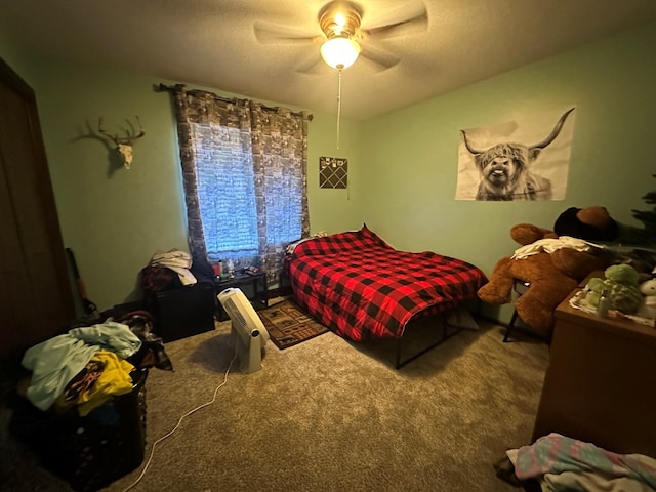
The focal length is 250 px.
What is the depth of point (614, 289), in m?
1.098
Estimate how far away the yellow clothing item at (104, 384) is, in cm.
112.1
